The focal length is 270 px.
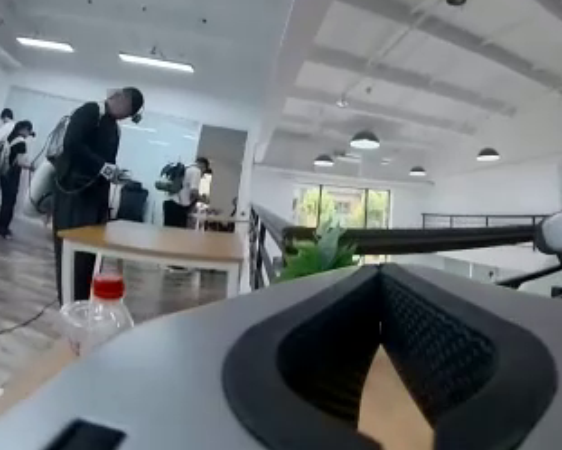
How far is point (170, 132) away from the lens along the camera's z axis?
5.253 metres

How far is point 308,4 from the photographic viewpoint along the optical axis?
1.207 meters

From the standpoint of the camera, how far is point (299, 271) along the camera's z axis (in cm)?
46.8

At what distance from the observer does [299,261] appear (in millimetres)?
475

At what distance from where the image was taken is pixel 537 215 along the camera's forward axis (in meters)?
4.658

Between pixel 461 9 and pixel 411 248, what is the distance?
371.7cm

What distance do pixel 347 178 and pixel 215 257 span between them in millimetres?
6547

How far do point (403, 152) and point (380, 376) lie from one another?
822.0 centimetres

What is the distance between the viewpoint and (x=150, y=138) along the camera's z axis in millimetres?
5203

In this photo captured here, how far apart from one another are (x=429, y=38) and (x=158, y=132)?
5.233 meters

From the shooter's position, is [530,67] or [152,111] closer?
[530,67]

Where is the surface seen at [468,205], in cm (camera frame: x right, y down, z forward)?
(520.1, -26.8, 656.1)

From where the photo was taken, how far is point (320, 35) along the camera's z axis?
364.2 centimetres

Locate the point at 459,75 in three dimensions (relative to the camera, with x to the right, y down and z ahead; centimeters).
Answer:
(334.6, -276.9, 385.7)

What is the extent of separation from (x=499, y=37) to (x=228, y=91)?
5135 mm

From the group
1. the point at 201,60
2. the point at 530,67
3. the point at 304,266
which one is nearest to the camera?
the point at 304,266

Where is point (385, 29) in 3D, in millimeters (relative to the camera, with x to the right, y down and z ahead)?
(1425, -2882, 3128)

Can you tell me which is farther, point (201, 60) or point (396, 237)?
point (201, 60)

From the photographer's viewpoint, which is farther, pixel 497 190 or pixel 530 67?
pixel 497 190

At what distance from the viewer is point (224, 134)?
538.1cm

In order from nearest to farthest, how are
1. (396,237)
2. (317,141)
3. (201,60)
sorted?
1. (396,237)
2. (201,60)
3. (317,141)

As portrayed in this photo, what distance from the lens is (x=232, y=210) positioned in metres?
5.576

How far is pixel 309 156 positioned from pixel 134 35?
5179 millimetres
